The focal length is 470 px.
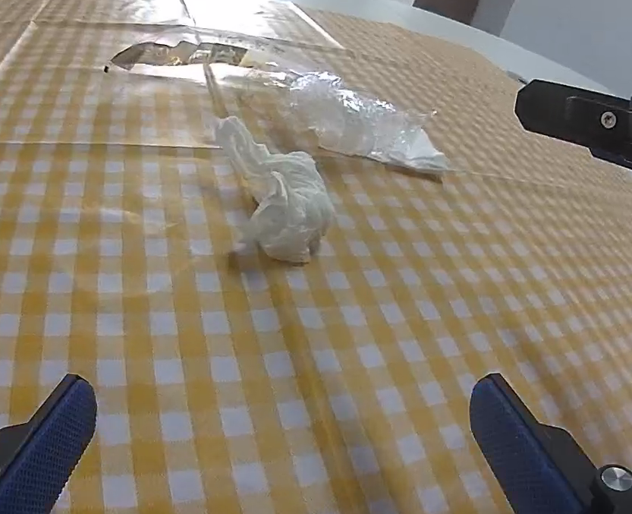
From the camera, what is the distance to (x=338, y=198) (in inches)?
11.37

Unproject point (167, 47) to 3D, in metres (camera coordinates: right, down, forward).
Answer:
(-0.120, -0.173, 0.344)

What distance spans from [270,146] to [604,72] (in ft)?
10.271

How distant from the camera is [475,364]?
0.215m

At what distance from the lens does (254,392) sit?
17.1cm

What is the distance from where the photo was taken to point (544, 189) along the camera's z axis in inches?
16.25

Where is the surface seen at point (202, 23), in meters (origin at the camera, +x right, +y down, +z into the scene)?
(-0.134, -0.285, 0.505)

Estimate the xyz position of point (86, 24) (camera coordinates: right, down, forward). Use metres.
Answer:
(-0.249, -0.257, 0.423)

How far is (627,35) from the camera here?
2.325 meters

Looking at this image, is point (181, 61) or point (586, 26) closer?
point (181, 61)

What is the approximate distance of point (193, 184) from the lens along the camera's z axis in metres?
0.257

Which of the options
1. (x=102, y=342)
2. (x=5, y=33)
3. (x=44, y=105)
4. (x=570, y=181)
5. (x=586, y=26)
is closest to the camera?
(x=102, y=342)

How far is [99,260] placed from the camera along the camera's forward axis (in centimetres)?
19.5

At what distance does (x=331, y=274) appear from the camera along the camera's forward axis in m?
0.233

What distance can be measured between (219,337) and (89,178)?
12.5 centimetres

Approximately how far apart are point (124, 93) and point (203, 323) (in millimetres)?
225

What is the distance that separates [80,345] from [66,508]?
65 mm

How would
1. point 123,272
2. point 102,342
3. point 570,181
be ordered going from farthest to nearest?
point 570,181 > point 123,272 > point 102,342

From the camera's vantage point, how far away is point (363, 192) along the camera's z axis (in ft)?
0.993

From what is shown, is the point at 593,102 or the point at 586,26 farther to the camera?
the point at 586,26

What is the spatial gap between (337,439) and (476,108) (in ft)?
1.619

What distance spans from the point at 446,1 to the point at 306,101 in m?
2.482

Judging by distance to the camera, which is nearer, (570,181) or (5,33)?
(5,33)
